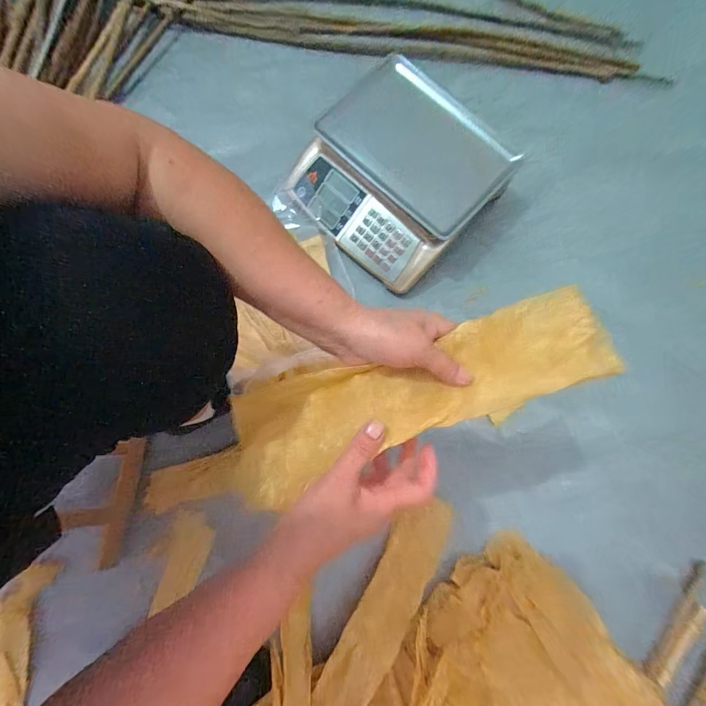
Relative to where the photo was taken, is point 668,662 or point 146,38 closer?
point 668,662

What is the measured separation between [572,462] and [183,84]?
4.375ft

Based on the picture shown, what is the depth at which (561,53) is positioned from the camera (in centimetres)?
76.6

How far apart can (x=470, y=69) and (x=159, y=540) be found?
1192mm

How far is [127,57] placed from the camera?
908 mm

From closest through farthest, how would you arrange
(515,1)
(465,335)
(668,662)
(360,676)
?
(465,335) < (360,676) < (668,662) < (515,1)

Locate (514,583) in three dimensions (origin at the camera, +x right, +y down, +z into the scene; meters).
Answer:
(0.270, 0.385, 0.549)

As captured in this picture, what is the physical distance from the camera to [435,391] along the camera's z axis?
0.957ft

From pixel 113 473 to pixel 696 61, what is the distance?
1.516 metres

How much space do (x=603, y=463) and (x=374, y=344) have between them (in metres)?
0.626

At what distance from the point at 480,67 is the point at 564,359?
0.858 m

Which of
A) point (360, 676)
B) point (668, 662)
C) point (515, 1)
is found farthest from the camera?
point (515, 1)

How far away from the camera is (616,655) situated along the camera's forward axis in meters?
0.520

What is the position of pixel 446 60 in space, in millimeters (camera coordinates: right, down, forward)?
(224, -705, 792)

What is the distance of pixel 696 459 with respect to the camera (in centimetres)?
64.3

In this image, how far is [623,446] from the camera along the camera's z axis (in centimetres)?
64.3

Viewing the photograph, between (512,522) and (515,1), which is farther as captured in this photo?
(515,1)

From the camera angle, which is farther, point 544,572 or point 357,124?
point 357,124

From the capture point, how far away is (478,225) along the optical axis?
2.246ft

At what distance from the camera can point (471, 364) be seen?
296mm

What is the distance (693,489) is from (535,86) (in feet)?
3.082

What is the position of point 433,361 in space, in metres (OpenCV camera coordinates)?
(0.068, 0.007, 0.278)

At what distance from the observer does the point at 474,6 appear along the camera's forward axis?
2.443 feet
